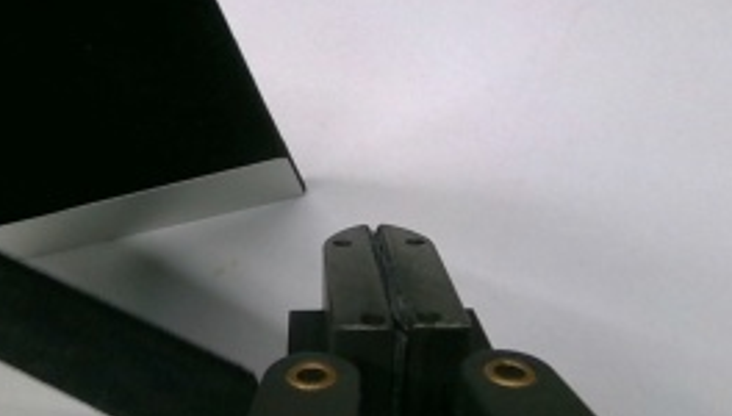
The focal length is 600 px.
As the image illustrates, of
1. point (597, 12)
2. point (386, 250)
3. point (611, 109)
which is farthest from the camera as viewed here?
point (597, 12)

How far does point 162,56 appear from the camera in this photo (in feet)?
0.38

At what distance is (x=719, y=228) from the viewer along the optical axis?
17.0 centimetres

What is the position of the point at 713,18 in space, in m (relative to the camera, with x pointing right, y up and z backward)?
(0.114, 0.063, -0.209)

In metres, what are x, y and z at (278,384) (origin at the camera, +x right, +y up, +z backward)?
(-0.010, -0.020, -0.068)

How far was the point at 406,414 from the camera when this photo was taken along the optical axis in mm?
78

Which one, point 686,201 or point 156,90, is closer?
point 156,90

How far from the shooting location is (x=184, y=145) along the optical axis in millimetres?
142

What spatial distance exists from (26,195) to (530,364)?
13.1cm

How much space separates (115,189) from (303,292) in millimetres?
58

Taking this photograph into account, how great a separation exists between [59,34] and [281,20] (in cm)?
13.5

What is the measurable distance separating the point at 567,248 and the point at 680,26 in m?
0.09

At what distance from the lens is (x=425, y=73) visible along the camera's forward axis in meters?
0.21

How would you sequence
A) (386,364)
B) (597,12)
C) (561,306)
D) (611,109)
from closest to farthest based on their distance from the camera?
(386,364)
(561,306)
(611,109)
(597,12)

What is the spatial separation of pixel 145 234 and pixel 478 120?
4.40 inches

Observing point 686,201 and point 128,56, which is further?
point 686,201

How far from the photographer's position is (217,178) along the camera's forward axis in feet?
0.53

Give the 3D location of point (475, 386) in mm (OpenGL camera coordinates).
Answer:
(12, -20, -69)

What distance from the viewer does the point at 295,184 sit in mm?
179

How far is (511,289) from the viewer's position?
166 millimetres

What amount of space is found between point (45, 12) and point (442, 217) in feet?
0.38

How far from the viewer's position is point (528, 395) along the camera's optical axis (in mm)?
67

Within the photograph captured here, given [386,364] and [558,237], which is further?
[558,237]
